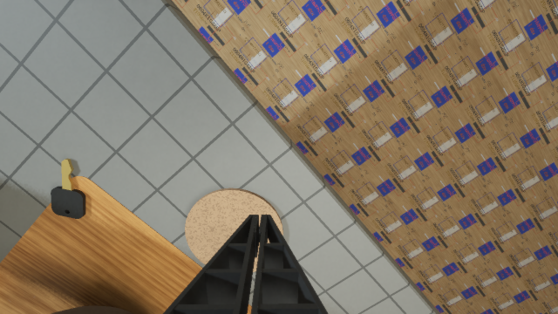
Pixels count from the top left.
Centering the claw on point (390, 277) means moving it 12 centimetres right and 12 centimetres down.
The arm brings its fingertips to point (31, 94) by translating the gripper 19 centimetres left, 5 centimetres up and 10 centimetres forward.
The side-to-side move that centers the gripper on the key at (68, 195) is 17 centimetres left.
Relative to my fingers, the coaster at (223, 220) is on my left.
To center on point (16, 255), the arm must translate left.
